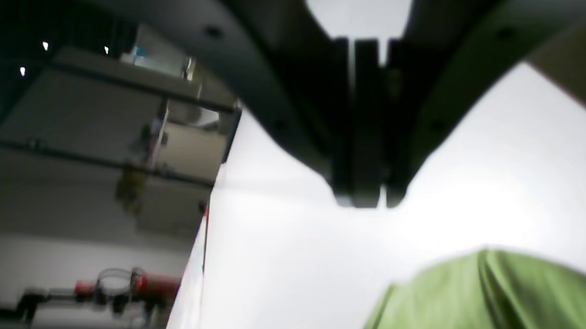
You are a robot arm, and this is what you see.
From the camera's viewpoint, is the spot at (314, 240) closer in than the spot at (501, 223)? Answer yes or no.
no
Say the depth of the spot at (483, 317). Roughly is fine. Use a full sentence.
The spot at (483, 317) appears at a camera distance of 7 in.
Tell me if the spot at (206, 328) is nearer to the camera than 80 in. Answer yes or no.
yes
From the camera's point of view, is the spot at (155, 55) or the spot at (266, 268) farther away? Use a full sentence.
Of the spot at (266, 268) and the spot at (155, 55), the one farther from the camera is the spot at (155, 55).
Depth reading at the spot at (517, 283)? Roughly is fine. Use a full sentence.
The spot at (517, 283) lies at roughly 6 in from the camera.
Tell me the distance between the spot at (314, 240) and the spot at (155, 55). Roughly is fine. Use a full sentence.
The segment joining the spot at (314, 240) and the spot at (155, 55) has a length of 196 in.
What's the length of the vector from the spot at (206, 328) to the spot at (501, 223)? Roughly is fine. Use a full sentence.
A straight line from the spot at (206, 328) to the spot at (501, 223) would be 29 in long.
